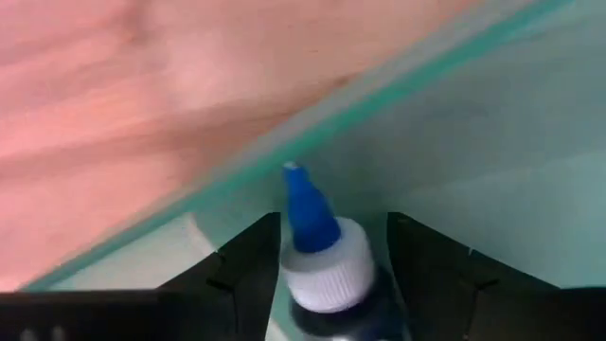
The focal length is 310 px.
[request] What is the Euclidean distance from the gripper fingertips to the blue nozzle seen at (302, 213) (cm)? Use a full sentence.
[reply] The blue nozzle seen at (302, 213) sits 2 centimeters from the gripper's fingertips.
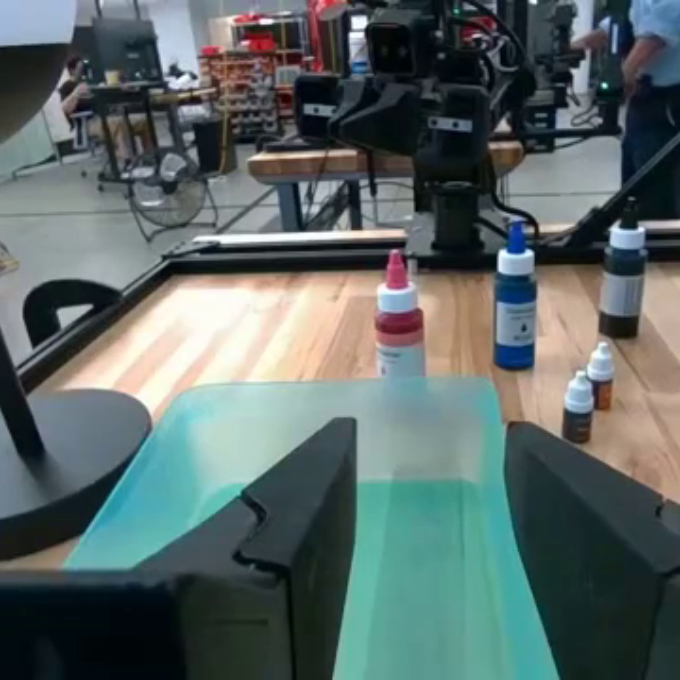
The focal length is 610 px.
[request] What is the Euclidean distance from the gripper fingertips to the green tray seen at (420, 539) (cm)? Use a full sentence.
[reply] The green tray seen at (420, 539) sits 24 centimeters from the gripper's fingertips.
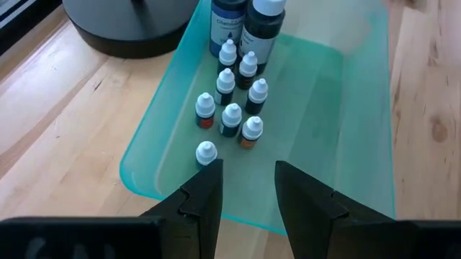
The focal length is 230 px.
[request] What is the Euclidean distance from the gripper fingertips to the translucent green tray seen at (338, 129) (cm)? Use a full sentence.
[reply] The translucent green tray seen at (338, 129) sits 18 centimeters from the gripper's fingertips.
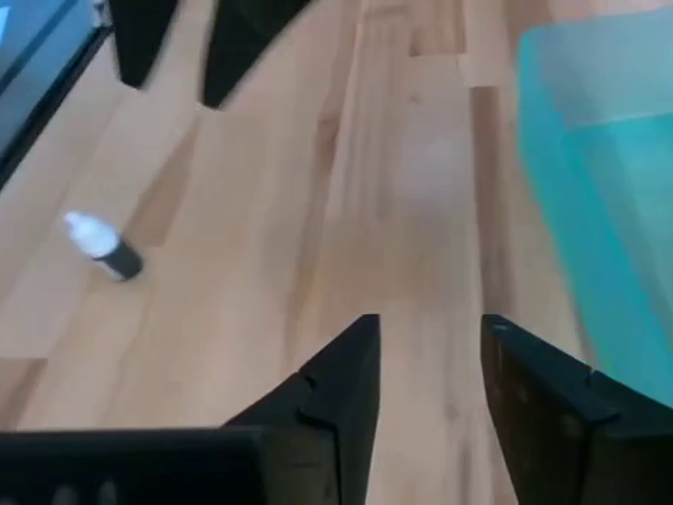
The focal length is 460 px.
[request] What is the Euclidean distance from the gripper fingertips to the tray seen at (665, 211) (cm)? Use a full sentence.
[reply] The tray seen at (665, 211) sits 20 centimeters from the gripper's fingertips.
